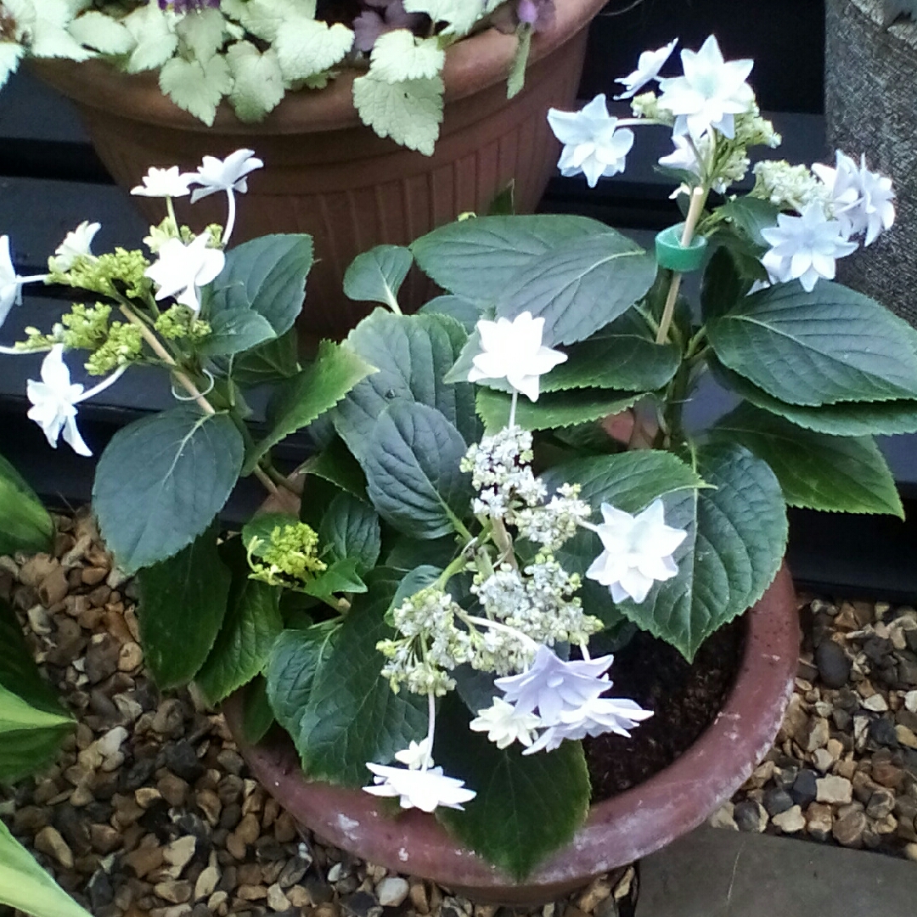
Q: What's the straight distance from the hydrangea leaf at (815,464) over to the green plant clip at (678,251), in m?
A: approximately 0.150 m
Q: How wide do my fingers need to spread to hold the green plant clip at (678,251), in m?
A: approximately 0.026 m
Q: How far into the scene is the green plant clip at (678,251), counting from the camera, in m?
A: approximately 0.749 m
